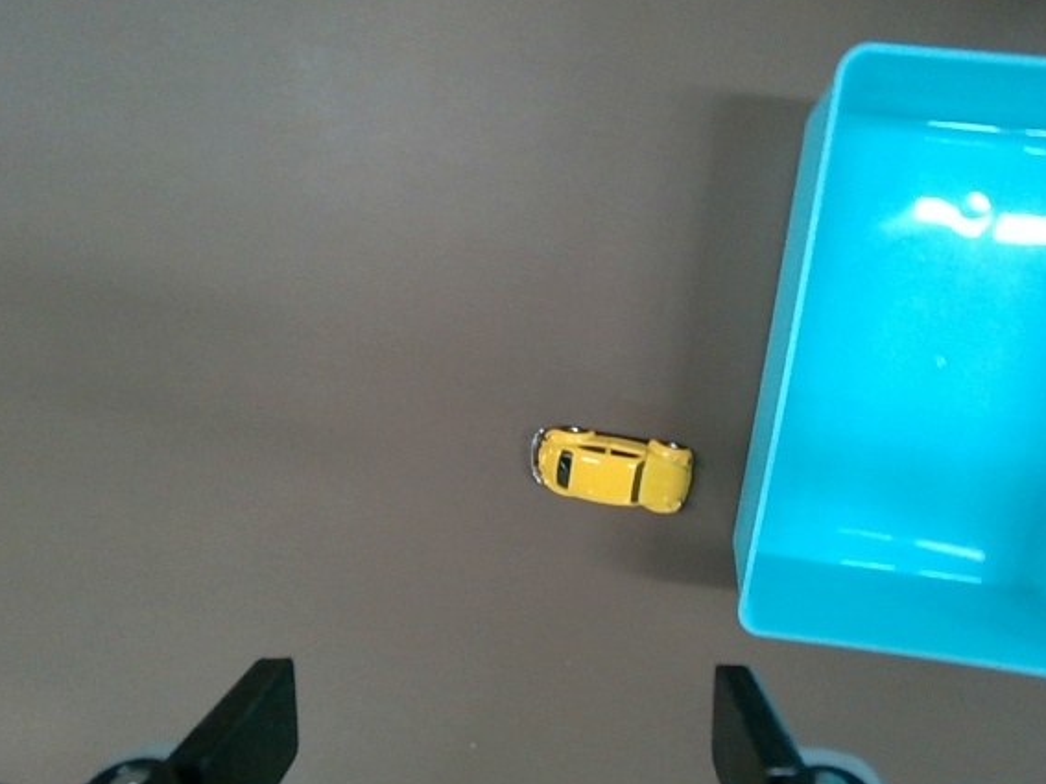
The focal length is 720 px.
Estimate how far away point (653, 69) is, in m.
0.446
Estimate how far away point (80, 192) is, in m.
0.498
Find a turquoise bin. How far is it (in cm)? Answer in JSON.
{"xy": [941, 508], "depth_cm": 49.0}
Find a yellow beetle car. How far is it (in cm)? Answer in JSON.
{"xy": [617, 471], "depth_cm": 47.6}
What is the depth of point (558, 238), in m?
0.475
